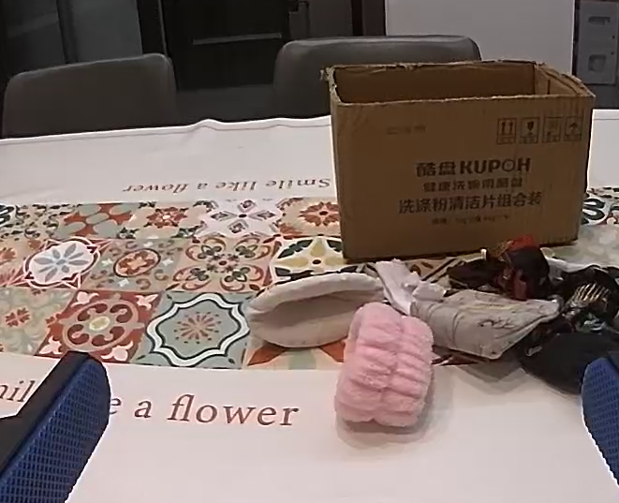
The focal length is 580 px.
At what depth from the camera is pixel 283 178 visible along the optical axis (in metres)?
0.715

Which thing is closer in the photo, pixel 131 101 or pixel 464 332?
pixel 464 332

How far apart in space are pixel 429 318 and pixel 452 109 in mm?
173

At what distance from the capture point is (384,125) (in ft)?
1.513

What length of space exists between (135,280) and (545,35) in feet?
4.959

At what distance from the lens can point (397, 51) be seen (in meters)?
0.948

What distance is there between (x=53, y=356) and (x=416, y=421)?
0.968 ft

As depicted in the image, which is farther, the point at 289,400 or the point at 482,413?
the point at 289,400

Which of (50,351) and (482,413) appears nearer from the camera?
(482,413)

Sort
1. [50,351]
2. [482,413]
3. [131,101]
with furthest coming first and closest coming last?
[131,101], [50,351], [482,413]

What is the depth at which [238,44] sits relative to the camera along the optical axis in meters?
3.522

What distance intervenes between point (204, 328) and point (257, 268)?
0.095m

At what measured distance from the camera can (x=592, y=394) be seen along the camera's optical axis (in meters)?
0.104

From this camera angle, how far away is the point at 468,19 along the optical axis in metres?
1.561

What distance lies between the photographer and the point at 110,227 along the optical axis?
63.9cm

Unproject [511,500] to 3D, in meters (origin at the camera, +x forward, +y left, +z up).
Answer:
(0.299, -0.114, -0.148)

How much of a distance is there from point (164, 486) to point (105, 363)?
5.43 inches

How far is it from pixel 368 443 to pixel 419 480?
43mm

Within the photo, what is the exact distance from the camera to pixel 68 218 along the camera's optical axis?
665mm

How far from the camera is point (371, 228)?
0.512m

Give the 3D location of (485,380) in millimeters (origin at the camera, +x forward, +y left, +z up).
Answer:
(386, -122, -93)

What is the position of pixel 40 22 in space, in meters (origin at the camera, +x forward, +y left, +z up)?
(1.789, 0.980, 0.790)

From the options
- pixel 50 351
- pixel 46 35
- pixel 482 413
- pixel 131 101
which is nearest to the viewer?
pixel 482 413
